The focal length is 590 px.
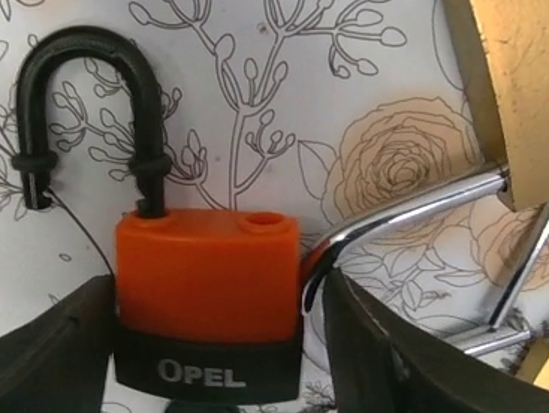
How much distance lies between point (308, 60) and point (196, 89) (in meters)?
0.03

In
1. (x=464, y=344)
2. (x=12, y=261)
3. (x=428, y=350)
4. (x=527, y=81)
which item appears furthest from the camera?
(x=464, y=344)

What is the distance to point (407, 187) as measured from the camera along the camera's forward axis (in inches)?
5.84

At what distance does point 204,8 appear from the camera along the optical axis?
12.5 cm

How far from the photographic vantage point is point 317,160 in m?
0.14

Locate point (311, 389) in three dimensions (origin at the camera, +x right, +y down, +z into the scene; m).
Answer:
(0.011, 0.053, 0.170)

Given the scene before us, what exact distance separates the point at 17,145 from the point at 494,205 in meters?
0.12

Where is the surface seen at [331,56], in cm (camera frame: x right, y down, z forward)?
(1.2, -3.3, 13.3)

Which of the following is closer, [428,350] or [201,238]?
[428,350]

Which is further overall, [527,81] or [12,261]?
[12,261]

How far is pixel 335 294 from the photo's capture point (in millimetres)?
134

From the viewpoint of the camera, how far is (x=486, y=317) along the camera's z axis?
167 millimetres

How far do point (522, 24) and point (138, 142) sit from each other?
3.20 inches

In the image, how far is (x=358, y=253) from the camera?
15.4 cm

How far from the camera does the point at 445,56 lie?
0.14m

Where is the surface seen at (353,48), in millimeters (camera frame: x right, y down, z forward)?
(17, -35, 133)

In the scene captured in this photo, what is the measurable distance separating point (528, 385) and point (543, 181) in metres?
0.06

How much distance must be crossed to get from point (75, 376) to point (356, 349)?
0.05 metres

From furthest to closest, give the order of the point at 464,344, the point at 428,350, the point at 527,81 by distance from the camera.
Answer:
the point at 464,344
the point at 527,81
the point at 428,350

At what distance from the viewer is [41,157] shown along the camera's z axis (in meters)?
0.12

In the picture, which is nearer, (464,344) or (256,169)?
(256,169)

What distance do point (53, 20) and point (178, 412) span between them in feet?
0.33

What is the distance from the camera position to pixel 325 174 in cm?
14.4
